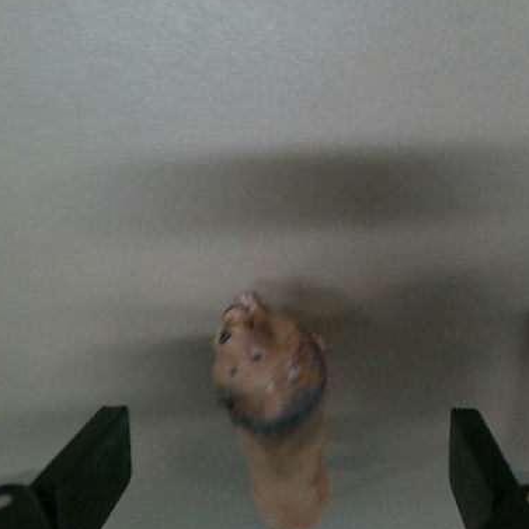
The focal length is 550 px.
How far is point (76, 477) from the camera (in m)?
0.119
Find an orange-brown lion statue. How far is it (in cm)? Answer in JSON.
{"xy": [274, 435], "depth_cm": 16.6}
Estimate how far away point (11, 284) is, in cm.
21.1
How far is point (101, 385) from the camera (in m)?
0.223
